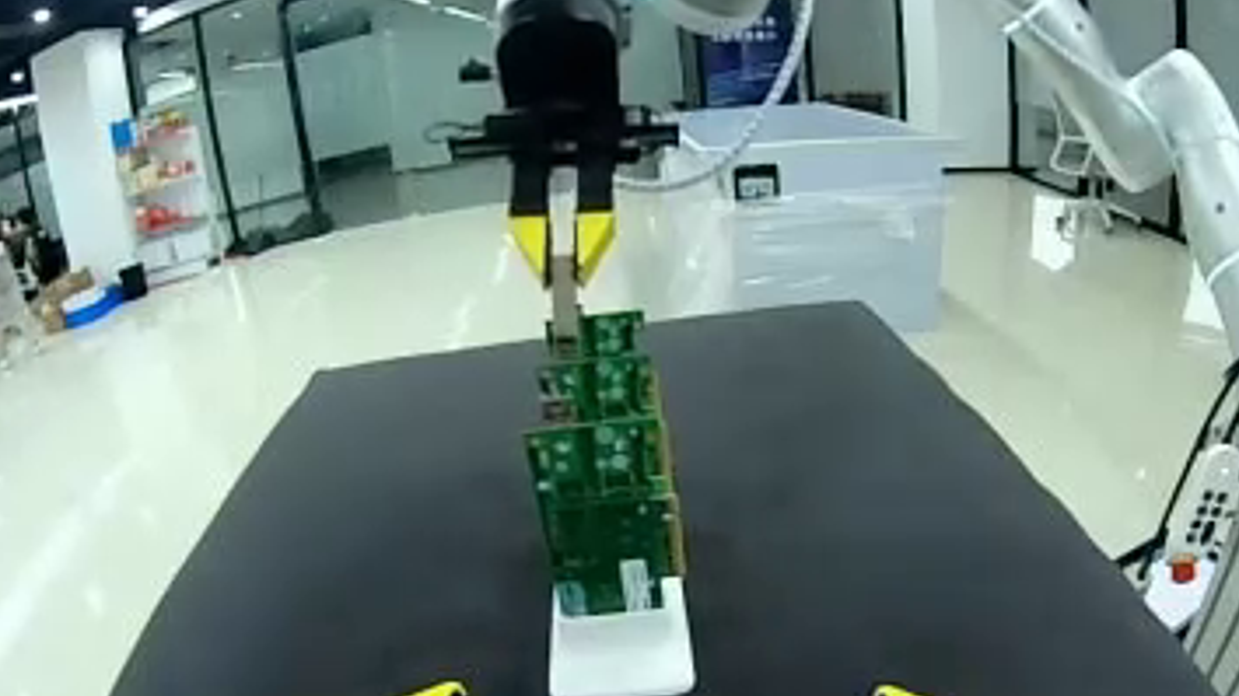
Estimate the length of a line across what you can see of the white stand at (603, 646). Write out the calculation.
True span ≈ 7.9 cm
Opposite edges: (552, 653), (687, 635)
Span in pixels = sqrt((687 - 552)^2 + (653 - 635)^2) = 136 px
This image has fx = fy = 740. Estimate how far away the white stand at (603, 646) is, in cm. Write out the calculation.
Distance = focal length * true span / span in pixels = 740 * 7.9 / 136 = 43.0 cm
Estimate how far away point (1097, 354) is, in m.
2.625
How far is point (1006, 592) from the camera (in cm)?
42.6
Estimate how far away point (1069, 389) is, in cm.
239.5
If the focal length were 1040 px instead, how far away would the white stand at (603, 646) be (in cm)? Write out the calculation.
Distance = focal length * true span / span in pixels = 1040 * 7.9 / 136 = 60.4 cm
